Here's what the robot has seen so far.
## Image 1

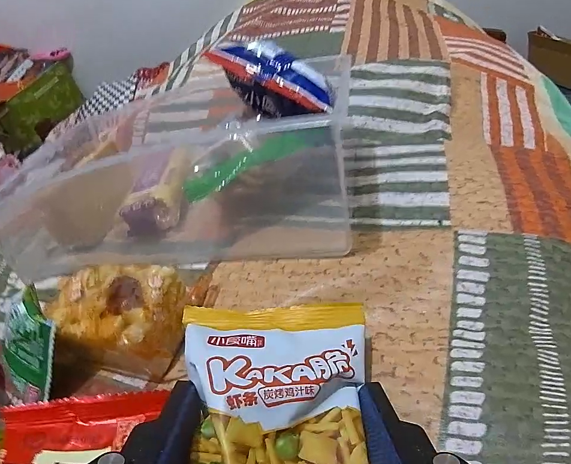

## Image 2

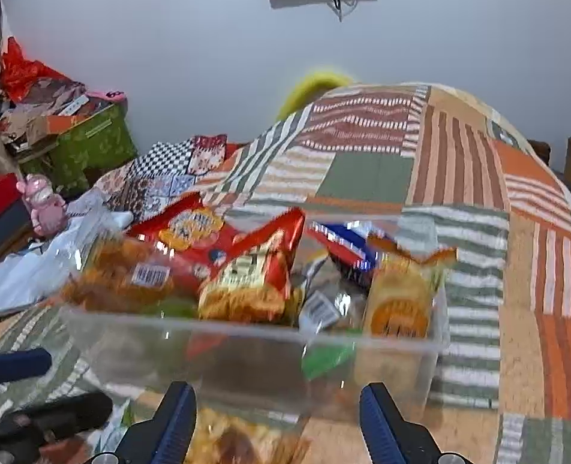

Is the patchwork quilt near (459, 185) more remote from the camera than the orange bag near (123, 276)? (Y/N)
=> Y
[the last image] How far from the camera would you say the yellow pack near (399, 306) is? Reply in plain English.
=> That's 184 mm.
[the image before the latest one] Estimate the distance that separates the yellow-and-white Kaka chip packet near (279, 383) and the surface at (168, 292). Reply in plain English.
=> I'd say 73 mm.
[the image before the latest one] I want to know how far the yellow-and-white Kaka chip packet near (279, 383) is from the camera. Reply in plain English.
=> Around 107 mm.
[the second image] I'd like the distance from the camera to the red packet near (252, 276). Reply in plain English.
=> Estimated at 220 mm.
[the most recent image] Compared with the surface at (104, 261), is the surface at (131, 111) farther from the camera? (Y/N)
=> Y
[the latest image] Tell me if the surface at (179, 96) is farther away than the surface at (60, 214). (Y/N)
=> Y
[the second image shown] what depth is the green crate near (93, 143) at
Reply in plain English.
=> The depth is 1509 mm.
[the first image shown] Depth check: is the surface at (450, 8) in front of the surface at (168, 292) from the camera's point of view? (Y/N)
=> N
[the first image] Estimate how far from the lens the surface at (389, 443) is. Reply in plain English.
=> 78 mm or so.
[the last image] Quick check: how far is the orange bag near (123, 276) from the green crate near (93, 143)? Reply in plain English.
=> Around 1547 mm, point to point.
